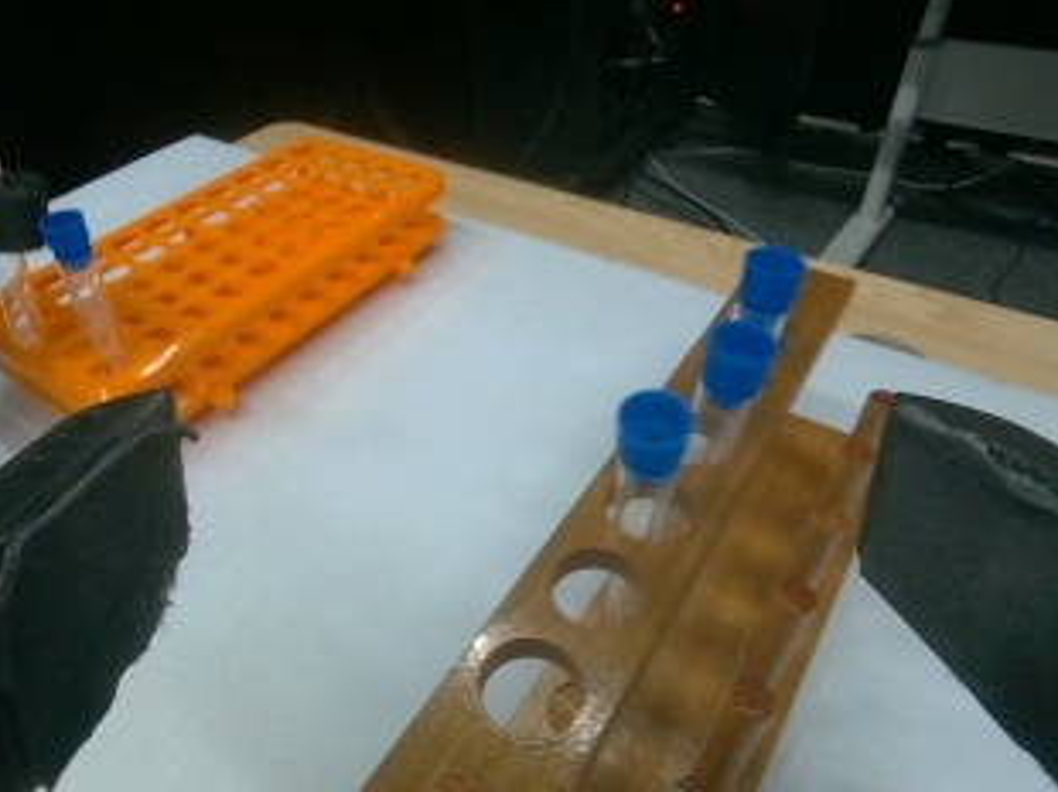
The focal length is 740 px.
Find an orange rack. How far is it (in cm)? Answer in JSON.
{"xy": [237, 267], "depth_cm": 37.3}
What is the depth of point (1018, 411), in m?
0.327
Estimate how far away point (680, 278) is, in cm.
45.9
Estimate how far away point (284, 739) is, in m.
0.240
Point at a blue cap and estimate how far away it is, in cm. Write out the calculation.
Location: (656, 418)
Edges: (655, 390), (655, 479)
Size in the image = 479 − 390 = 89 px
Physical size ≈ 2.0 cm
Depth = focal length × physical size / size in the image = 740 × 2.0 / 89 = 16.6 cm
